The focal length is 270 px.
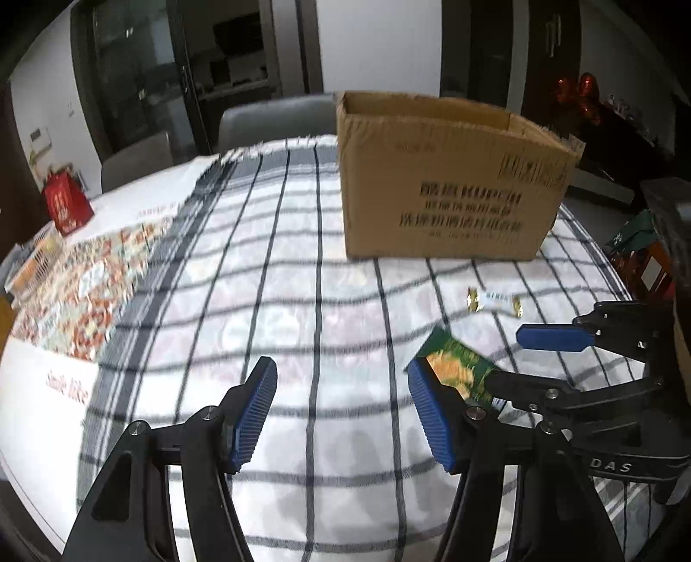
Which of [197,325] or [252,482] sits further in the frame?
[197,325]

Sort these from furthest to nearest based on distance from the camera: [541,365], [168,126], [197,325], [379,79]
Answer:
[168,126], [379,79], [197,325], [541,365]

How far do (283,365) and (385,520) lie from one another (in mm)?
144

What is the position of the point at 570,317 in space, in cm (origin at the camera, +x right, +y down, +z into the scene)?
(25.3, 2.6, 21.2)

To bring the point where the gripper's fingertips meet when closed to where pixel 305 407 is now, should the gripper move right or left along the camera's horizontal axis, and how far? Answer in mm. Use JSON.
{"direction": "left", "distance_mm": 27}

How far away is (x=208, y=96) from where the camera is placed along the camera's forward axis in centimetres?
229.0

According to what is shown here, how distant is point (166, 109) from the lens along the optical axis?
1031 millimetres

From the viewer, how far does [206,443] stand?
0.06 m

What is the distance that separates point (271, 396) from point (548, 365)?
0.24m

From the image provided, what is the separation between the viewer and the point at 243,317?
24.0 cm

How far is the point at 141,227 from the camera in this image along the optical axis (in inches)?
15.13

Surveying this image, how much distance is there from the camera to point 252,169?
1.546 feet

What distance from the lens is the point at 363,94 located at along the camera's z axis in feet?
0.82

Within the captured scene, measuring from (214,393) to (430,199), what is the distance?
0.25 meters

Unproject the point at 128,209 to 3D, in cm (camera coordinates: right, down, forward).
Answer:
(-50.9, -20.1, 45.8)

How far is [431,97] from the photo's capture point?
24.6 cm

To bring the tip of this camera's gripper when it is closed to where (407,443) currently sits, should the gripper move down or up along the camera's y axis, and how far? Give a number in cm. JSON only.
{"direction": "down", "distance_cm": 7.1}

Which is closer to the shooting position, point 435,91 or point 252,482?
point 252,482

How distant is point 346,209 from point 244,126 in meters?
0.57

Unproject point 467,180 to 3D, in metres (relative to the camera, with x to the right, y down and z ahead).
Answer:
(0.106, -0.096, 0.194)

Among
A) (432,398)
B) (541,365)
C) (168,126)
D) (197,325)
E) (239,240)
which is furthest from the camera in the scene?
(168,126)

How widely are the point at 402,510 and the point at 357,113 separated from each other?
391mm

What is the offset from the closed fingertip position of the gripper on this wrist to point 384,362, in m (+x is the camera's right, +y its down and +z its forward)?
(0.034, 0.019, 0.074)

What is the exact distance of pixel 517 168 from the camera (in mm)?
175

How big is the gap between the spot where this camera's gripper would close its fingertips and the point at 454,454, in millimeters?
77

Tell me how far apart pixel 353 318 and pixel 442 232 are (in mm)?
121

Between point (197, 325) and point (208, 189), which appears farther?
point (208, 189)
